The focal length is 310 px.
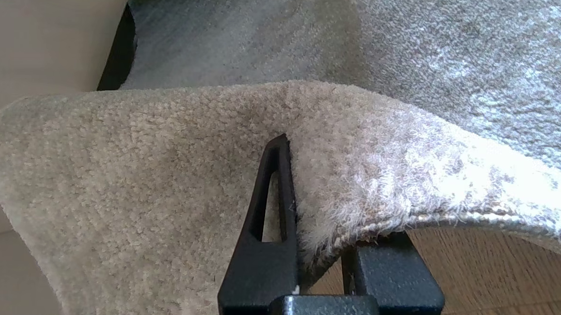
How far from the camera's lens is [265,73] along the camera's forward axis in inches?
12.29

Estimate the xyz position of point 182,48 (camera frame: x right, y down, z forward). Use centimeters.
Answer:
(-11.9, -13.3, 37.9)

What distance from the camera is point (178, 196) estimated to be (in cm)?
16.0

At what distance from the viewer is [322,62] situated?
279 millimetres

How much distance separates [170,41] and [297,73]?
19.3cm

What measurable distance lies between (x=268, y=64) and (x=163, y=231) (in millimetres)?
203

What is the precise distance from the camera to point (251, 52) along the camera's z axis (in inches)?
12.40

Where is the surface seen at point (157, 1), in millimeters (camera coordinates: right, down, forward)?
(-154, -197, 390)

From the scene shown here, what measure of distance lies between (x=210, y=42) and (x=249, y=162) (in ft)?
0.806

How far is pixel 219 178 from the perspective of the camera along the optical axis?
15.3 cm

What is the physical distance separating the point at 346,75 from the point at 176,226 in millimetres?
189

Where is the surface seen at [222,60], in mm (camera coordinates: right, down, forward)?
(-63, -107, 341)

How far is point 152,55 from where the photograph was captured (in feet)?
1.374

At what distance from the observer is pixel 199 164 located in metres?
0.156

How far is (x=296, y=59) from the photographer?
0.961 feet

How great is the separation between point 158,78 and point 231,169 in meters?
0.326

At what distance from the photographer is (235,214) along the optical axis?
149 mm
